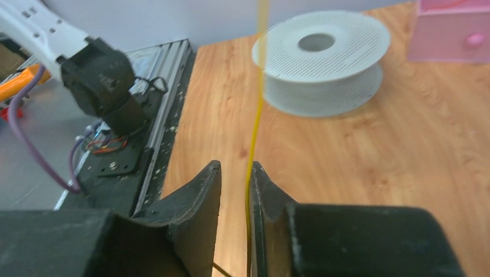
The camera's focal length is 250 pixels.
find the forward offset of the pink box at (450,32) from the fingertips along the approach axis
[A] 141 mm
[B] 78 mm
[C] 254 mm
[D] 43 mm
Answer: C
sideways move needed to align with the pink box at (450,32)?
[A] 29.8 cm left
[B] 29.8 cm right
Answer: B
